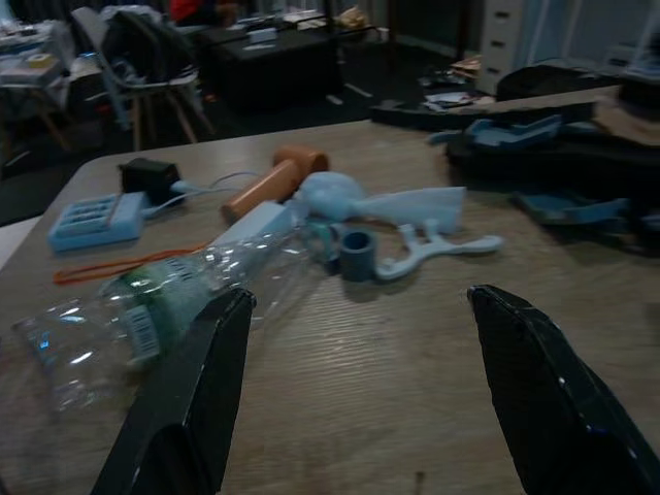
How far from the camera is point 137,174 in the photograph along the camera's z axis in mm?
446

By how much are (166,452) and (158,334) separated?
0.685 feet

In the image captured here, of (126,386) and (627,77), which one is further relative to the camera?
(627,77)

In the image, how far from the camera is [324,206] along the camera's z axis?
1.270 ft

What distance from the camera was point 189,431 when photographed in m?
0.066

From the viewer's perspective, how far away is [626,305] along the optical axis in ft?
0.940

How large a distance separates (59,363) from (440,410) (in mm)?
226

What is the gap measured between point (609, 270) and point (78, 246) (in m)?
0.471

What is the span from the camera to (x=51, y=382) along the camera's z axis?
25.4cm

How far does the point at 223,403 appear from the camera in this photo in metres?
0.083

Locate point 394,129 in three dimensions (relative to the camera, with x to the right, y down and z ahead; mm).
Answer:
(81, -160, 565)

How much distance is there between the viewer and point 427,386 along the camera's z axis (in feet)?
0.838

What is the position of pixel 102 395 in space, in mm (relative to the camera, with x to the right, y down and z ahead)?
(-152, 97, 274)

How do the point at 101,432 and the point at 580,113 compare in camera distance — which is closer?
the point at 101,432

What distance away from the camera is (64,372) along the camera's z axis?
9.99 inches

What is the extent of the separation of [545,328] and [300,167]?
1.245 ft

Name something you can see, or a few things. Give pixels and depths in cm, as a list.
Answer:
- plastic bottle (155, 299): 25.6 cm

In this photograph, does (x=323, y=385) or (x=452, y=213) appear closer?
(x=323, y=385)
